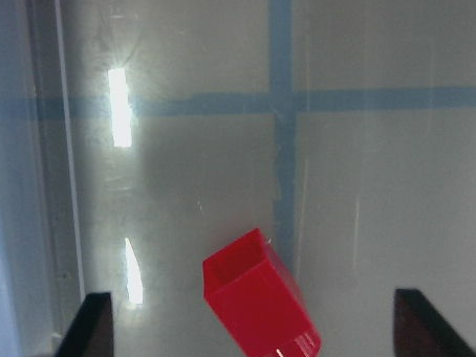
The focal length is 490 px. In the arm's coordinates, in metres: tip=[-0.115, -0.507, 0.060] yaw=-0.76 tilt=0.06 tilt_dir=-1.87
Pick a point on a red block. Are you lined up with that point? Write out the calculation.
Red block: pixel (253, 292)
Going straight down, the gripper lands at: (235, 223)
Offset right in the picture ≈ 0.004 m
Offset up in the picture ≈ -0.014 m
Picture right, in the arm's axes = (cos(yaw), sin(yaw)) = (cos(-0.76), sin(-0.76)) = (0.725, -0.689)
Picture up, in the arm's axes = (-sin(yaw), cos(yaw)) = (0.689, 0.725)
Move = offset right · picture right + offset up · picture up = 0.004 · (0.725, -0.689) + (-0.014) · (0.689, 0.725) = (-0.007, -0.013) m
Goal = tip + move = (-0.115, -0.507) + (-0.007, -0.013) = (-0.122, -0.520) m
Distance to move = √((-0.007)² + (-0.013)²) = 0.015 m
Lined up (within 0.02 m)? 0.015 < 0.02, so yes
